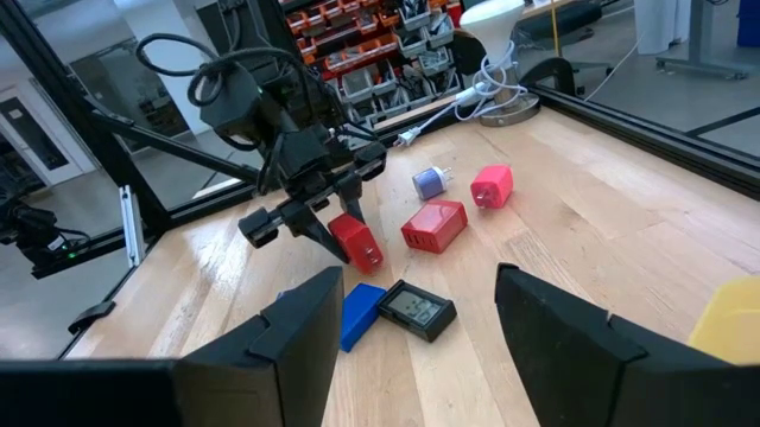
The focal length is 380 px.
[request] What would you say the width of the block @ (355, 241) is, in cm?
[reply] Approx. 3.1 cm
[request] Guess the length of the block @ (355, 241). (in cm)
[reply] Approx. 6.9 cm
[request] How far back from the lens is the block @ (355, 241), in cm?
[reply] Approx. 37.2 cm
